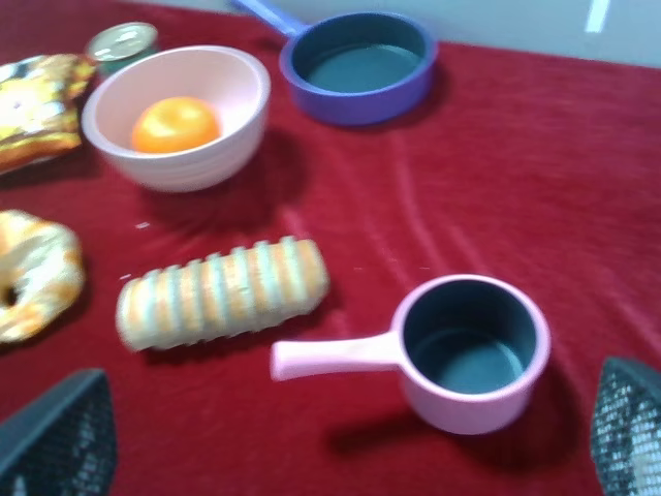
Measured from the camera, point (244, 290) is 427 millimetres away.
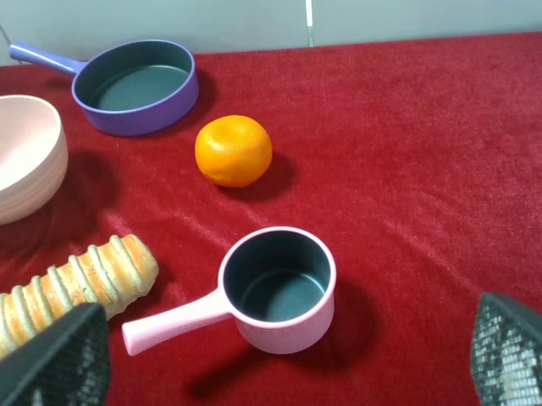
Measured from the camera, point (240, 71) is 642 millimetres away.
